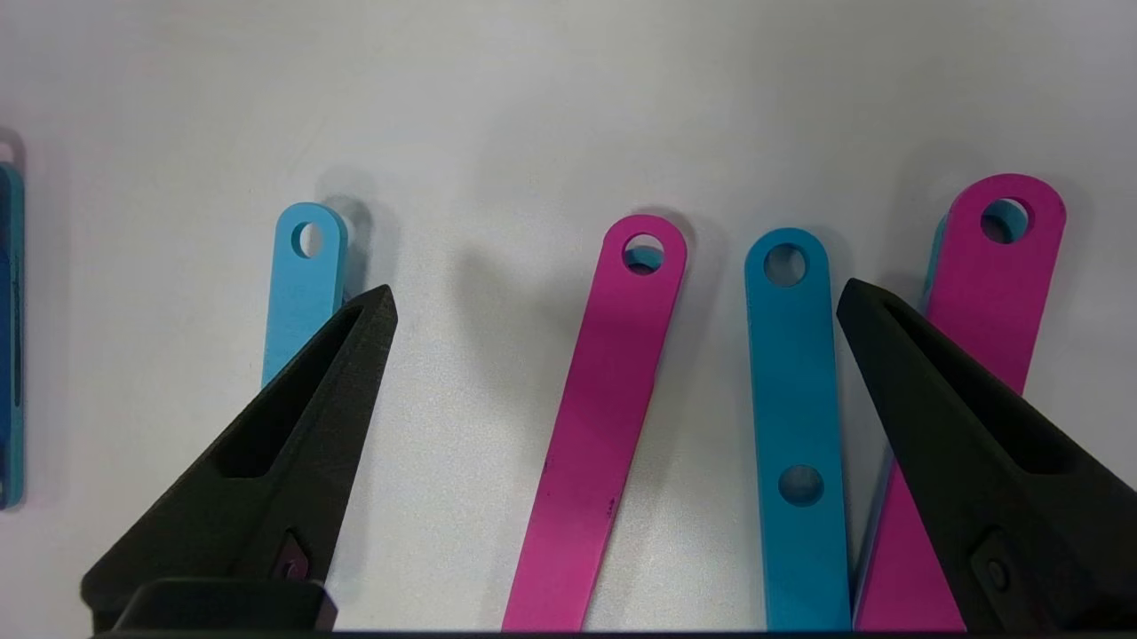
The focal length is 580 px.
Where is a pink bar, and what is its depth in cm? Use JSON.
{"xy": [609, 382], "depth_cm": 13.4}
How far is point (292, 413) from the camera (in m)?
0.093
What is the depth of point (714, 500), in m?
0.141
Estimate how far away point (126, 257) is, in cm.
17.9
